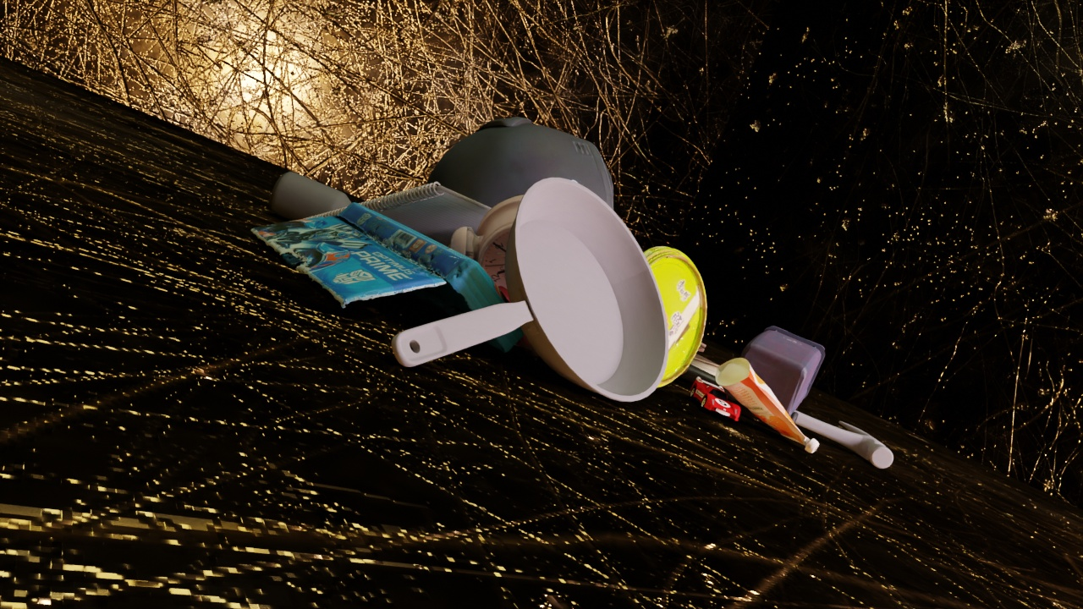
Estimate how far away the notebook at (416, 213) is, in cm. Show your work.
Opposite edges: (359, 203), (489, 208)
Physical size parallel to the image plane ≈ 14.8 cm
Size in the image = √((489 − 359)² + (208 − 203)²) = 130 px
Focal length ≈ 780 px
Distance from the camera = focal length × physical size ÷ size in the image = 780 × 14.8 ÷ 130 = 88.8 cm
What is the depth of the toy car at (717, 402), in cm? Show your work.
Opposite edges: (691, 387), (740, 412)
Physical size parallel to the image plane ≈ 6.1 cm
Size in the image = √((740 − 691)² + (412 − 387)²) = 55 px
Distance from the camera = focal length × physical size ÷ size in the image = 780 × 6.1 ÷ 55 = 86.5 cm
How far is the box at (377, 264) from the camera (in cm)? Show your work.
Opposite edges: (252, 229), (502, 301)
Physical size parallel to the image plane ≈ 22.7 cm
Size in the image = √((502 − 252)² + (301 − 229)²) = 260 px
Distance from the camera = focal length × physical size ÷ size in the image = 780 × 22.7 ÷ 260 = 68.1 cm
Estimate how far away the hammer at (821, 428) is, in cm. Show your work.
Opposite edges: (696, 357), (893, 457)
Physical size parallel to the image plane ≈ 30.1 cm
Size in the image = √((893 − 696)² + (457 − 357)²) = 221 px
Distance from the camera = focal length × physical size ÷ size in the image = 780 × 30.1 ÷ 221 = 106.2 cm
